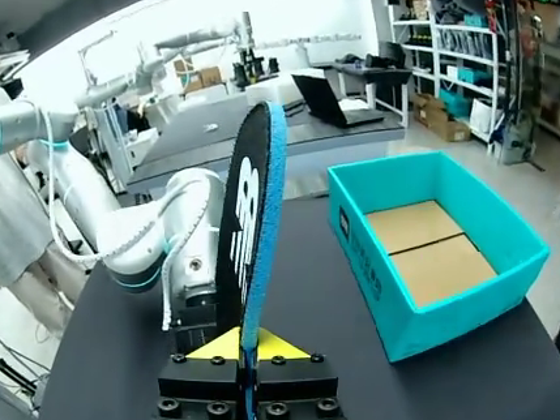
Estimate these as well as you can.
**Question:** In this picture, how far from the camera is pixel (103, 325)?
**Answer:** Approx. 46 cm.

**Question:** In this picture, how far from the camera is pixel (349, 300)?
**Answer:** Approx. 45 cm.

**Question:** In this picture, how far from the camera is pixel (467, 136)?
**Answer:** Approx. 278 cm.

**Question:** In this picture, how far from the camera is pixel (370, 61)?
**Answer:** Approx. 313 cm.

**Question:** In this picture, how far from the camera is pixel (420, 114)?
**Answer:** Approx. 327 cm.

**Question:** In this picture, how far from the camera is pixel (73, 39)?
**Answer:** Approx. 298 cm.

